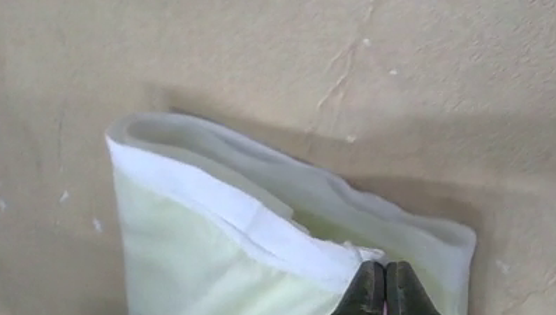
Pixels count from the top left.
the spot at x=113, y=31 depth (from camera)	0.244 meters
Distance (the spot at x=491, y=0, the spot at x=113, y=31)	0.145 meters
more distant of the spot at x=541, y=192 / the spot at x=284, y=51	The spot at x=284, y=51
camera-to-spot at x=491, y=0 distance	0.156 meters
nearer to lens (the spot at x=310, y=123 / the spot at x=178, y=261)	The spot at x=310, y=123
